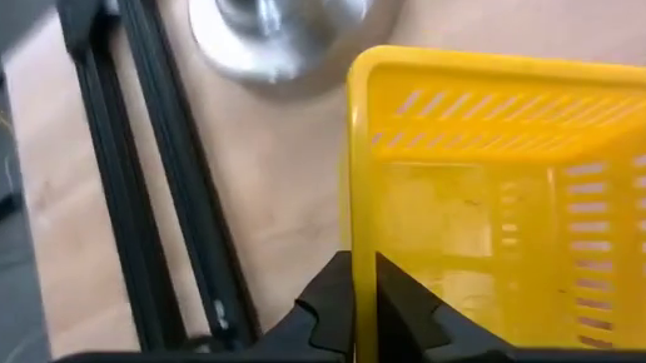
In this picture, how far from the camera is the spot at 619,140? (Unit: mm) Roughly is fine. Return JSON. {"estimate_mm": 159}
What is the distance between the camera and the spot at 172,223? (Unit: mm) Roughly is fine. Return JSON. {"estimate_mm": 271}
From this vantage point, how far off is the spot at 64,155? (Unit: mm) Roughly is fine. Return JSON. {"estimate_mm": 315}
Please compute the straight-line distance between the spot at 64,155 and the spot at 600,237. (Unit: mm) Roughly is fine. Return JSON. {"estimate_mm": 353}
